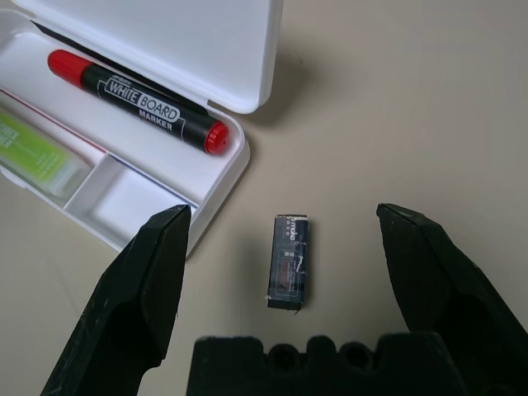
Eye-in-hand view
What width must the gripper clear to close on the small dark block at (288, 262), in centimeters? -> It measures about 1.6 centimeters.
